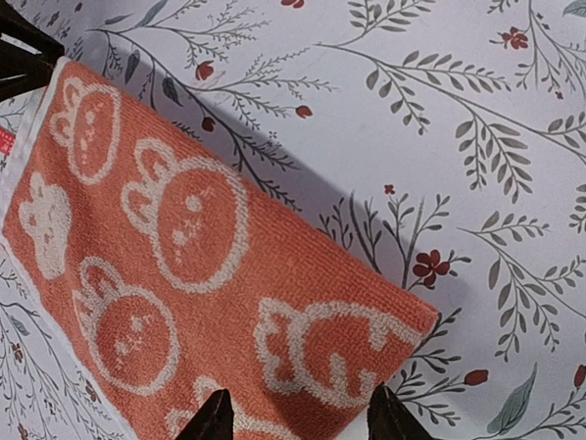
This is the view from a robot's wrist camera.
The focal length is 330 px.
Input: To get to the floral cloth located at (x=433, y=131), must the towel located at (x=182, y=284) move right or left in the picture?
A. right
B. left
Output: A.
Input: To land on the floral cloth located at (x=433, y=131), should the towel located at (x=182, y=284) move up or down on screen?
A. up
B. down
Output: A.
